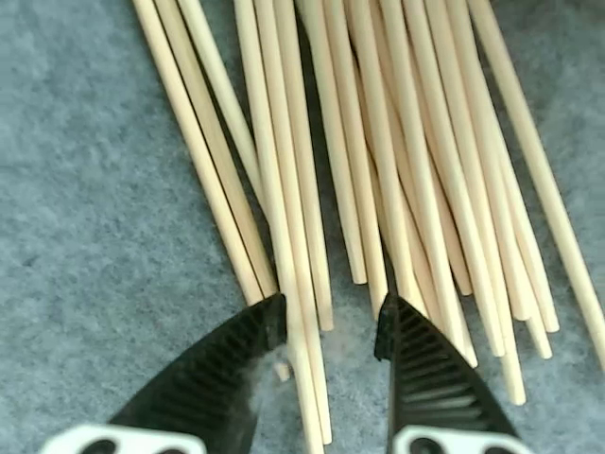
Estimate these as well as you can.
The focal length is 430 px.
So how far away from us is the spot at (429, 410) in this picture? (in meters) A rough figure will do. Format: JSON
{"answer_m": 0.08}
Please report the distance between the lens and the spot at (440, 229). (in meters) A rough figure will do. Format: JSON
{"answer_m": 0.14}
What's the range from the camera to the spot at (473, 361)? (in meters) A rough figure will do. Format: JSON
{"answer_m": 0.15}
